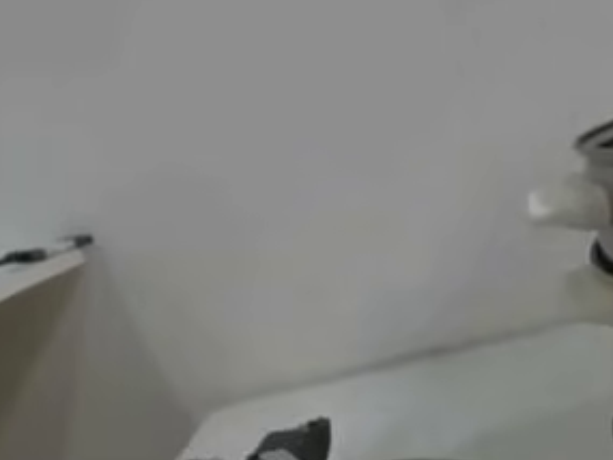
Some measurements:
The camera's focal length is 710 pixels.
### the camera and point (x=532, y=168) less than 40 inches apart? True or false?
true

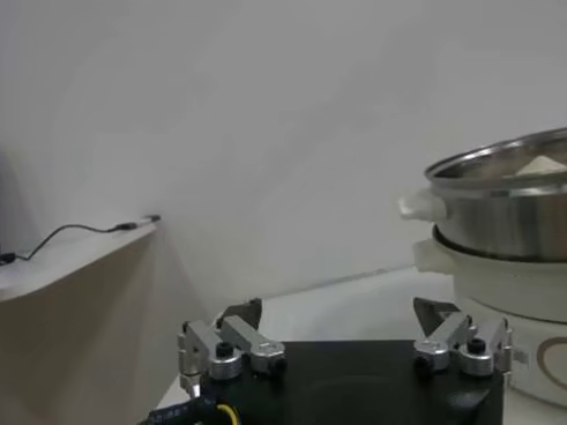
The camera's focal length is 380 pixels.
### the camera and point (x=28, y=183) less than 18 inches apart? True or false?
false

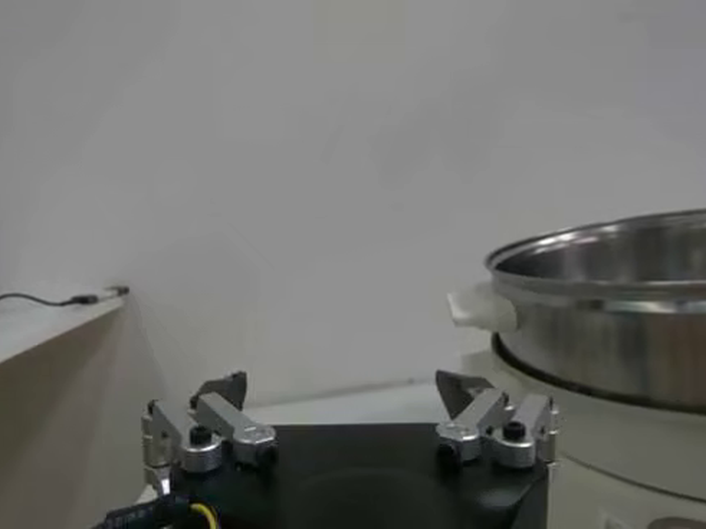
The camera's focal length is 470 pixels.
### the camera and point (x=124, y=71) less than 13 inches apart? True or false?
false

